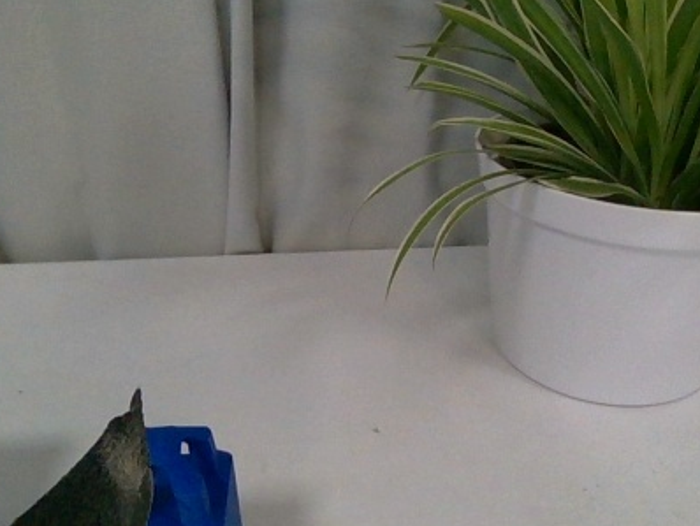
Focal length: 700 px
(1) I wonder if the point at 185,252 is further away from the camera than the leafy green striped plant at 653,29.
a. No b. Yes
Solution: b
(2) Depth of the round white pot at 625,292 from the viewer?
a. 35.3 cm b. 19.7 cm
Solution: a
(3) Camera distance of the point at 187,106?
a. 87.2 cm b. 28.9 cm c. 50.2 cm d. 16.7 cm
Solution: c
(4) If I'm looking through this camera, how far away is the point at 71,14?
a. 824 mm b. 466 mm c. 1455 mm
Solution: b
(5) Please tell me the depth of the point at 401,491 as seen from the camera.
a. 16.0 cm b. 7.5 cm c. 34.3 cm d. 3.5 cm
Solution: c
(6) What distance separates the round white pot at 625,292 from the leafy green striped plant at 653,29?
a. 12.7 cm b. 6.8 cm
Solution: a
